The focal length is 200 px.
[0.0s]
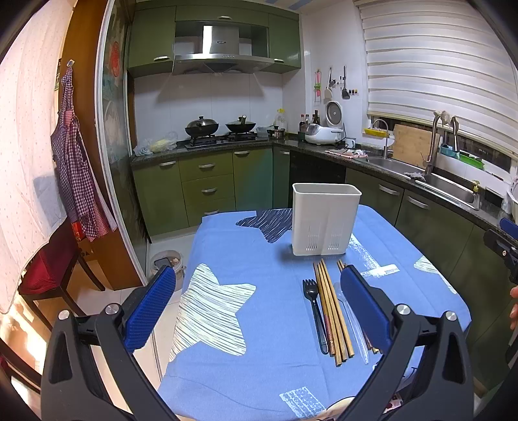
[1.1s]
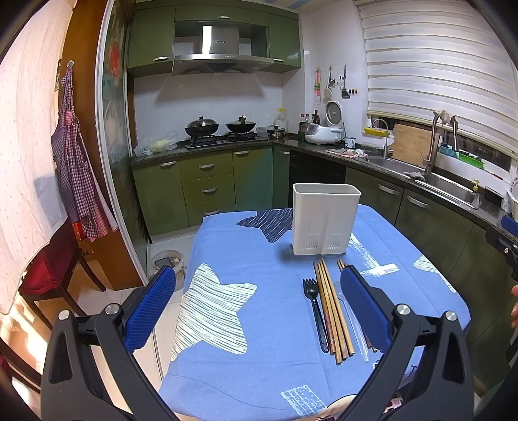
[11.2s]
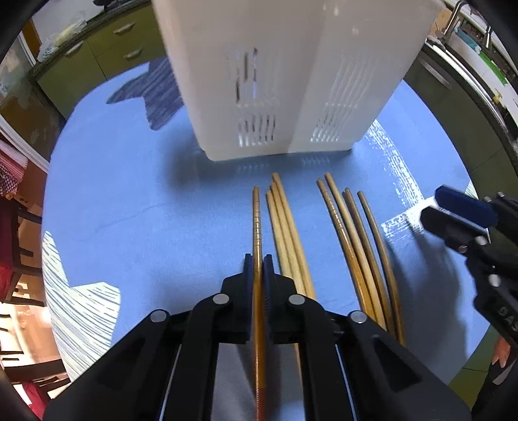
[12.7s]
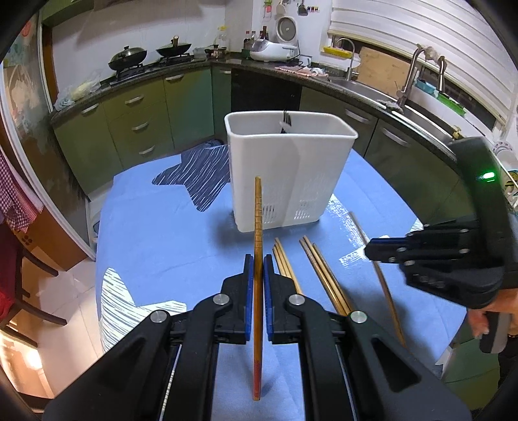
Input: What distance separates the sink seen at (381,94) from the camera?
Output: 84.0 centimetres
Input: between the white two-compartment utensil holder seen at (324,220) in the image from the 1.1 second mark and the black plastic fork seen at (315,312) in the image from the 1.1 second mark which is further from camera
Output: the white two-compartment utensil holder
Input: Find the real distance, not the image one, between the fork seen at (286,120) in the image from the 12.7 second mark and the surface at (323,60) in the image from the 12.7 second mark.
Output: 137.9 centimetres
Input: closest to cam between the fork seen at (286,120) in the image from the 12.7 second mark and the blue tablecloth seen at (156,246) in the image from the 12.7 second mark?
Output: the fork
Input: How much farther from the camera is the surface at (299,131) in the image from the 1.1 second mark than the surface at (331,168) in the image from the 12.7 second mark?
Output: 168.0 centimetres
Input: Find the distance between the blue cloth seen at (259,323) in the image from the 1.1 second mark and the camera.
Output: 29.6 centimetres
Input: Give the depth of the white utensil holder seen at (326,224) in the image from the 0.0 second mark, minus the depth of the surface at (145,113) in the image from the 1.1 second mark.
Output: -121.8 centimetres
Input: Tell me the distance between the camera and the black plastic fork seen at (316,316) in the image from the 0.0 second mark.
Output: 29.9 centimetres
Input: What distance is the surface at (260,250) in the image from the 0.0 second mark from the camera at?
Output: 47.5 centimetres
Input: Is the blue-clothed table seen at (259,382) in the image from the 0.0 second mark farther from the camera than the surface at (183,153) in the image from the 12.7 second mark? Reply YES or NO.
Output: NO
